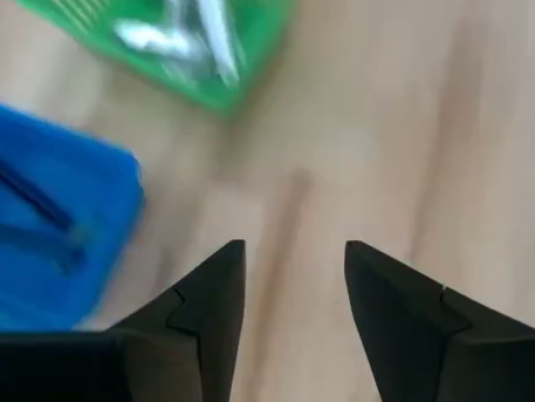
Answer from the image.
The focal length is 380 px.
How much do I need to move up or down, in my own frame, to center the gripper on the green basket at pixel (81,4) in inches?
up 3.5

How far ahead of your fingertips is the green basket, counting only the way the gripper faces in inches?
7.4

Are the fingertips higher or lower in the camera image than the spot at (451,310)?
higher

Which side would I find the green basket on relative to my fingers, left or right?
left

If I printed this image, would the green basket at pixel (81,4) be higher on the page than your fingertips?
yes

